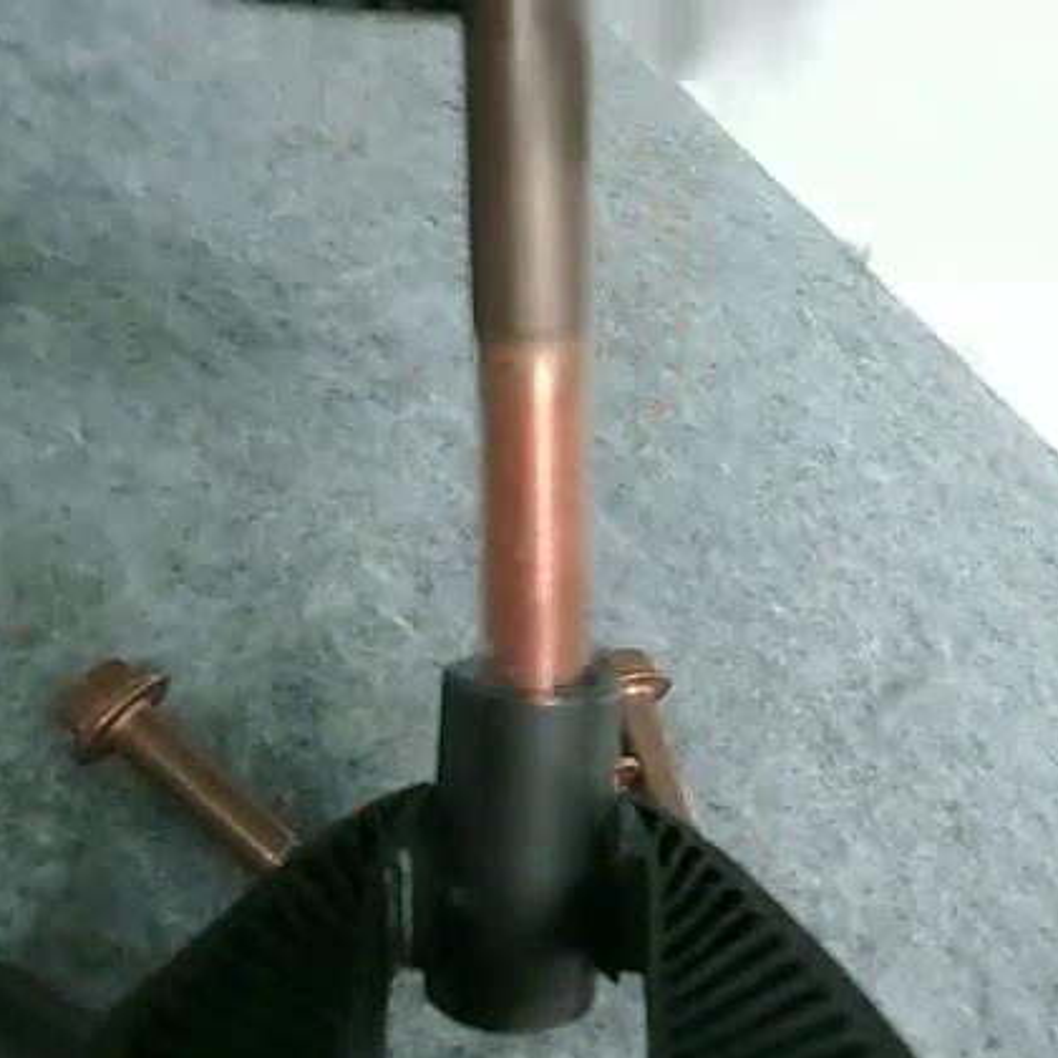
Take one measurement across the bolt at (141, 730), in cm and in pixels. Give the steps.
True size ≈ 4.0 cm
Edge pixels: (70, 685), (273, 813)
Size in the image = √((273 − 70)² + (813 − 685)²) = 240 px
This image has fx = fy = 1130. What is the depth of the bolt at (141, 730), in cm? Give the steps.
Depth = focal length × true size / size in the image = 1130 × 4.0 / 240 = 18.8 cm
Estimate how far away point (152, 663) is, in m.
0.209
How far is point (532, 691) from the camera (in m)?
0.116
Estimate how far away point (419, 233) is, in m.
0.336
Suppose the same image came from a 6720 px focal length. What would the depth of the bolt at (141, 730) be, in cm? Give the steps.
Depth = focal length × true size / size in the image = 6720 × 4.0 / 240 = 112.0 cm
